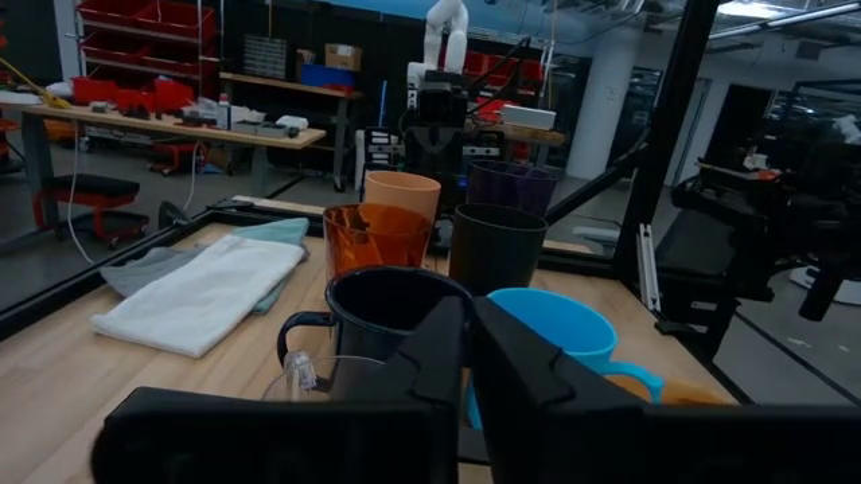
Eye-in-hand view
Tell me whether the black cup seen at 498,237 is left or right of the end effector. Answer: Confirmed: right.
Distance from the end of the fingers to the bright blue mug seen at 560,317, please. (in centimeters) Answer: Looks like 20.5 cm.
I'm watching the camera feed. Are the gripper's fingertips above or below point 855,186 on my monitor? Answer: In the picture, the gripper's fingertips are below point 855,186.
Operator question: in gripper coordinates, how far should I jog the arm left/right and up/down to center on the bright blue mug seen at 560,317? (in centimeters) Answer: Move 7.6 cm right and 9.2 cm down.
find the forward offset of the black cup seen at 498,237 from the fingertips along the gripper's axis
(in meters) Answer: The black cup seen at 498,237 is 0.214 m ahead.
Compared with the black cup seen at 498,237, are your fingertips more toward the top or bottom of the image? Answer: The fingertips are nearer the bottom of the image than the black cup seen at 498,237.
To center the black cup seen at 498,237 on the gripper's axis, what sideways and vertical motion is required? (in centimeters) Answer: Move the gripper 3.8 cm right and 5.0 cm down.
